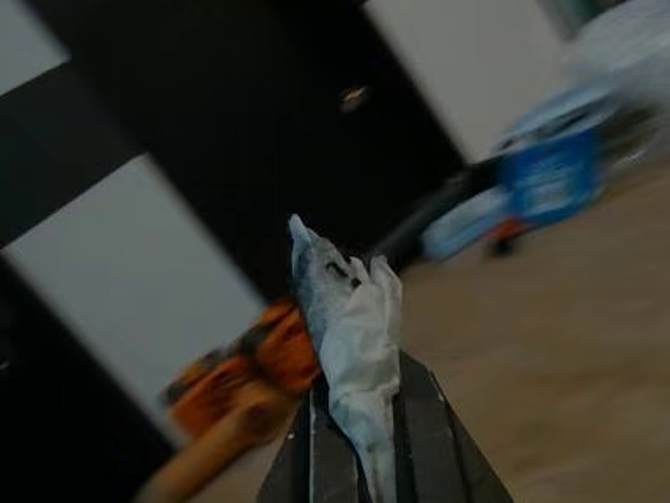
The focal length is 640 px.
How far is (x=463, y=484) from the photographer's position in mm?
74

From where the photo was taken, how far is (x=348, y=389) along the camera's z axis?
8.6 cm

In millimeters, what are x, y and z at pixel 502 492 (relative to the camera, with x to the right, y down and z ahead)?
(20, 29, 76)

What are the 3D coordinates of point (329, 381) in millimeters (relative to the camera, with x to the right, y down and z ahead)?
(-1, 18, 88)

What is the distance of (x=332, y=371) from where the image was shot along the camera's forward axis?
89mm

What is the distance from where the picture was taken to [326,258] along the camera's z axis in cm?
10.8

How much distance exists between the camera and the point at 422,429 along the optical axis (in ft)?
0.265

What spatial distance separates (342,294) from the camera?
10.1 cm

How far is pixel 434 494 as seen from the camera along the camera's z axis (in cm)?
7.3

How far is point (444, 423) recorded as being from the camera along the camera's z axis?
0.082 metres

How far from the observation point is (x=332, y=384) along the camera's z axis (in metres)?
0.087
